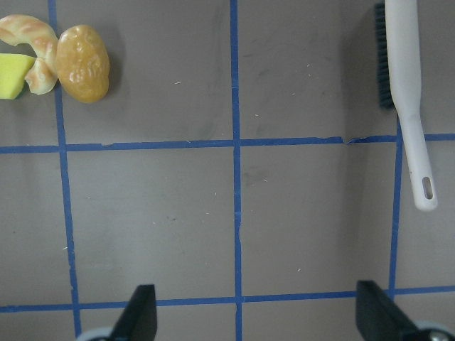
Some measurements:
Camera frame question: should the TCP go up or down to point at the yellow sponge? Up
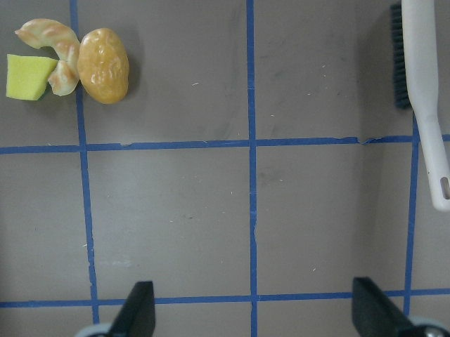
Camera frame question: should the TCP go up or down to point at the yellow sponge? Up
